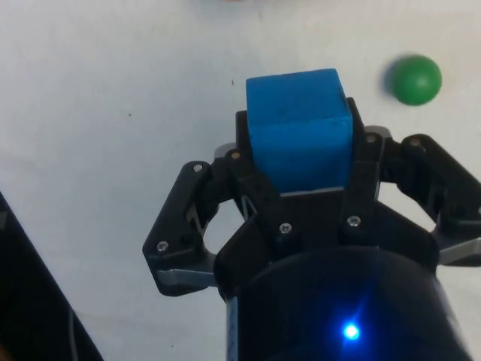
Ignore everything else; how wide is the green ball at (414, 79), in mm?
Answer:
53 millimetres.
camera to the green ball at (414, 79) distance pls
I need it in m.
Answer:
0.40 metres.
